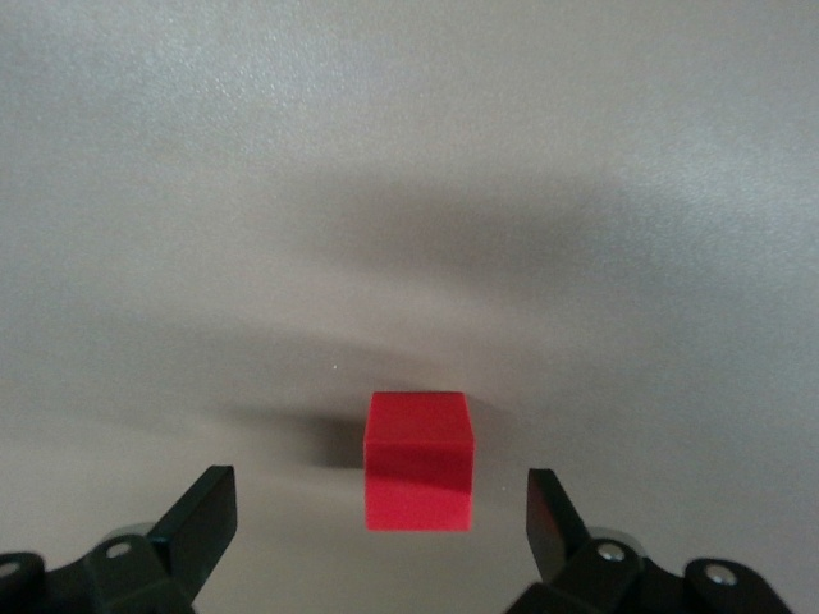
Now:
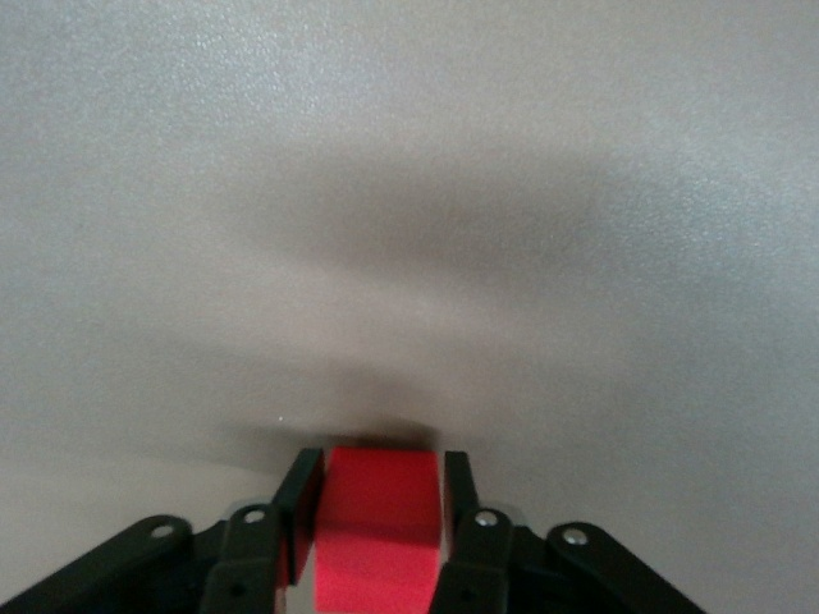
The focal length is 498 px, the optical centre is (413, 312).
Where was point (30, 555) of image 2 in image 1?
[113, 498]
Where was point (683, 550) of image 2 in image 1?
[697, 482]
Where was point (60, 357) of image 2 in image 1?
[145, 315]
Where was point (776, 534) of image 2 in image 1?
[779, 464]
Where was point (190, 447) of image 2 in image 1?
[256, 395]
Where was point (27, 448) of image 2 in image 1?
[113, 399]
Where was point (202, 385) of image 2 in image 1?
[268, 338]
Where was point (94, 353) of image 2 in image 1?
[174, 311]
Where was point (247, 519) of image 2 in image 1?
on the gripper
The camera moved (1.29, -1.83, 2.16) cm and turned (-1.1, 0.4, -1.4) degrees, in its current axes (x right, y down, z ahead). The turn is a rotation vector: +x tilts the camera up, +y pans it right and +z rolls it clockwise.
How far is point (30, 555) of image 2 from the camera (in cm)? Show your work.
Match in image 1: (113, 498)
Lens distortion: small
With the camera's turn undone = (113, 498) rotated by (1.1, -0.4, 1.4) degrees = (106, 481)
Disparity in x = 106 - 30 = 76 px
Pixels from centre = 106 - 413 = -307 px
Depth = (focal length · move right - pixels from centre · move ahead) / disparity = (498 · 1.29 - (-307) · 2.16) / 76 = (642.42 - (-663.12)) / 76 = 1305.54 / 76 = 17.2 cm
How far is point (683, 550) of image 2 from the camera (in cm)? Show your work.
Match in image 1: (697, 482)
Lens distortion: small
With the camera's turn undone = (697, 482) rotated by (1.1, -0.4, 1.4) degrees = (687, 478)
Disparity in y = 478 - 550 = -72 px
Pixels from centre = 478 - 312 = 166 px
Depth = (focal length · move down - pixels from centre · move ahead) / disparity = (498 · (-1.83) - 166 · 2.16) / (-72) = (-911.34 - 358.56) / (-72) = -1269.9 / (-72) = 17.6 cm
